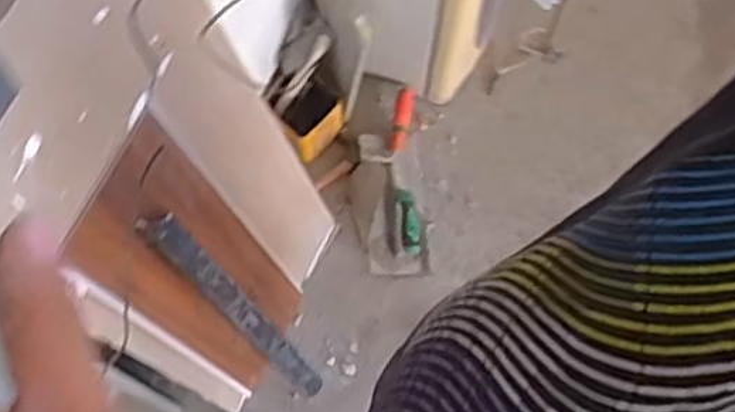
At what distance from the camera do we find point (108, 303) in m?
1.029

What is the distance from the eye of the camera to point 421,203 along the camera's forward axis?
1.592 m

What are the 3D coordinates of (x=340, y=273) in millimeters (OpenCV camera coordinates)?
(-49, 123, 1545)

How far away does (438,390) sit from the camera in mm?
414

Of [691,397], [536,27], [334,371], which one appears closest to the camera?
[691,397]

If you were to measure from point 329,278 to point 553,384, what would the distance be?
1.208 metres

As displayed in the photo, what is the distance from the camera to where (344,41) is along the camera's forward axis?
4.810ft

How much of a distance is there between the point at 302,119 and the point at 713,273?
1297 millimetres

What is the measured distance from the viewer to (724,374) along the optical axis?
10.26 inches

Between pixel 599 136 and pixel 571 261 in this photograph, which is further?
pixel 599 136

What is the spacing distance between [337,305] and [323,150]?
284mm

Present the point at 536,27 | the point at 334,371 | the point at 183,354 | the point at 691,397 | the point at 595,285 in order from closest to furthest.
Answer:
the point at 691,397, the point at 595,285, the point at 183,354, the point at 334,371, the point at 536,27

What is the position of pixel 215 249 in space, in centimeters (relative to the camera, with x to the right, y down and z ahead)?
(-21.9, 6.3, 123.3)

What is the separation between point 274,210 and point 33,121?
0.551 meters

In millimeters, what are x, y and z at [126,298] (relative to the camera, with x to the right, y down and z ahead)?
(-296, 113, 1049)

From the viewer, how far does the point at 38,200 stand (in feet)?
2.822

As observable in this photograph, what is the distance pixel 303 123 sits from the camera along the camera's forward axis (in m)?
1.551

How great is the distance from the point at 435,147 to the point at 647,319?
4.392ft

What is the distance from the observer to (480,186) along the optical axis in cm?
161.9

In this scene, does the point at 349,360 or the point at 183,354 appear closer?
the point at 183,354

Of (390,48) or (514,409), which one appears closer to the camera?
(514,409)

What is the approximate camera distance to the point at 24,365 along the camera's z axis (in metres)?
0.235

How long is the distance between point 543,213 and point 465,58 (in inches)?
12.82
